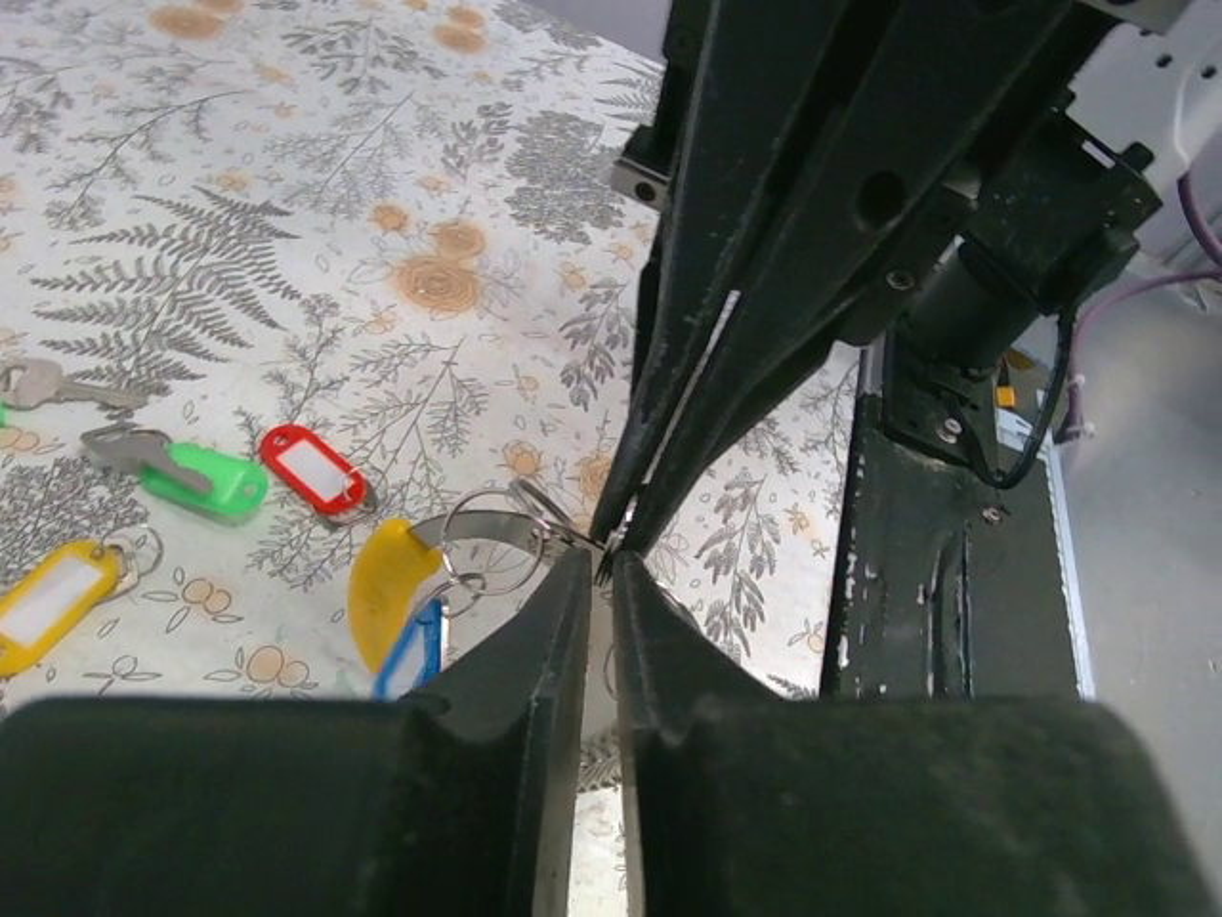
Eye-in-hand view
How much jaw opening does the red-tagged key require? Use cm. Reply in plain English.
I'd say 2.2 cm.
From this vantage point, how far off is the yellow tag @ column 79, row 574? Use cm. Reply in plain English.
Roughly 24.0 cm.
